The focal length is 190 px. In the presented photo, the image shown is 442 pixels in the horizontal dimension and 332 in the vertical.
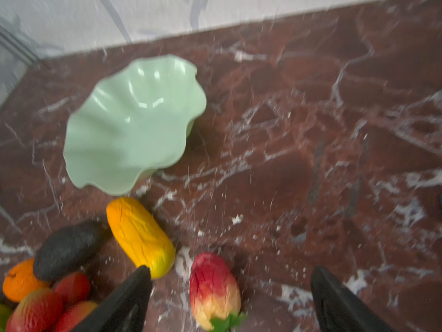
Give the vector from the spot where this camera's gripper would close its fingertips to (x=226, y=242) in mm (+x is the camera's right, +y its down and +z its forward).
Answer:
(4, 38, 138)

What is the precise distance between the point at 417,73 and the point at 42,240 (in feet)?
2.013

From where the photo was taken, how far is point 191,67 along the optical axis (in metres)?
0.292

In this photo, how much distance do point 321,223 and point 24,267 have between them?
1.255 feet

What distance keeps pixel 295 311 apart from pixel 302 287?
0.072 ft

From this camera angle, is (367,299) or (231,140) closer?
(367,299)

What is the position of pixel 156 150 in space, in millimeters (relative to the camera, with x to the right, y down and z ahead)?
(-106, -25, 317)

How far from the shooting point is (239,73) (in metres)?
0.347

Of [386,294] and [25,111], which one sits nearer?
[386,294]

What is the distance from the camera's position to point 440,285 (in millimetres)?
163

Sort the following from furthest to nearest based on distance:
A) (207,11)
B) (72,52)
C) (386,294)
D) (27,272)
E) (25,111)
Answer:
(72,52) > (25,111) > (207,11) > (27,272) > (386,294)

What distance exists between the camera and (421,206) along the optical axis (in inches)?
7.48

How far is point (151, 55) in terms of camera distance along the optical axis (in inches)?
17.72

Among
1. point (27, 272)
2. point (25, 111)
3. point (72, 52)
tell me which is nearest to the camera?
point (27, 272)

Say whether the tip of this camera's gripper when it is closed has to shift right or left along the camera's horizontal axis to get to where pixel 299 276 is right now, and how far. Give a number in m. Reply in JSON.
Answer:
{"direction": "right", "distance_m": 0.081}

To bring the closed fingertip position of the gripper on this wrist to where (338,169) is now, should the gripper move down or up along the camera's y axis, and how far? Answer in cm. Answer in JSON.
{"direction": "up", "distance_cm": 4.6}

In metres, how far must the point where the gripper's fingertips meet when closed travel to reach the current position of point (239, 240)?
0.141

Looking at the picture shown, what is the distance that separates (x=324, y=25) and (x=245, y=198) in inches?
13.27

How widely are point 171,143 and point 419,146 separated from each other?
1.097ft

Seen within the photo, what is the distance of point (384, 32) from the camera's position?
296mm

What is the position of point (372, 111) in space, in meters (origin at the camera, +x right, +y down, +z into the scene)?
(0.209, -0.070, 0.248)

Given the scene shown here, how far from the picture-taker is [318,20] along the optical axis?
34.7 centimetres

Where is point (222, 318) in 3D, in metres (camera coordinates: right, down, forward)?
(0.002, 0.129, 0.169)

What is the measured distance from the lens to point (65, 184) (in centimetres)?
35.0

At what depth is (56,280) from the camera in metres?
0.267

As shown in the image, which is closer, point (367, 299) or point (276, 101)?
point (367, 299)

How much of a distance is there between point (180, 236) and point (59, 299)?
13.4 cm
